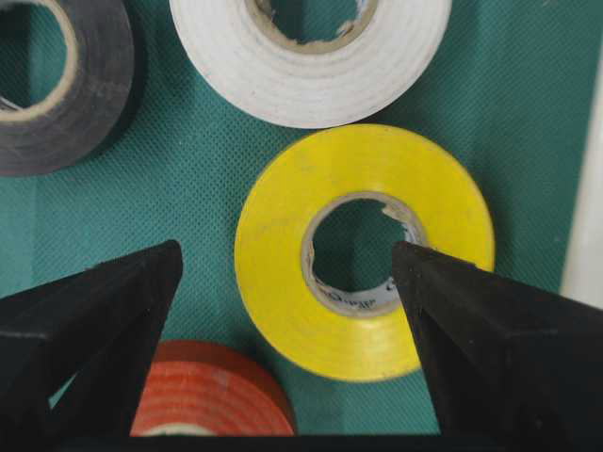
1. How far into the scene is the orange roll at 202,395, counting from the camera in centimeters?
17.3
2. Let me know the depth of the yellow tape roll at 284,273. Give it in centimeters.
16.8
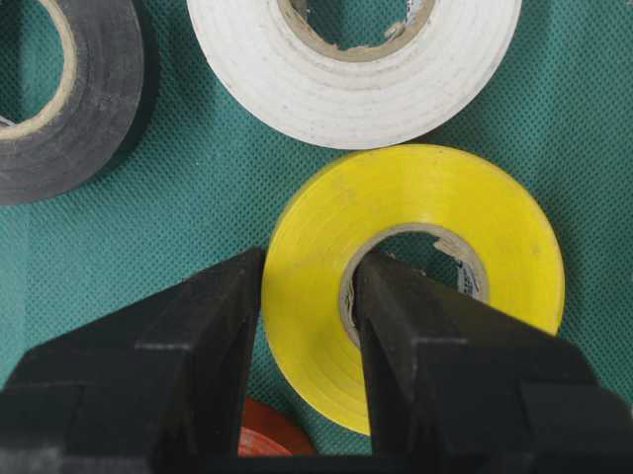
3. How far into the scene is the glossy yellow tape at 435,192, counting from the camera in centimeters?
14.6
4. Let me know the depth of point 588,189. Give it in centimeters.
16.7
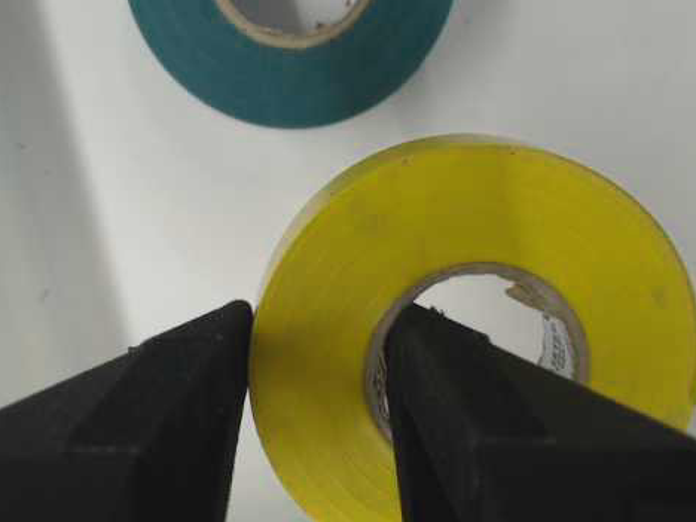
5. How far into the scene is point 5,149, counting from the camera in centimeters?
21.2
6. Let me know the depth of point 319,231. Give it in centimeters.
13.8
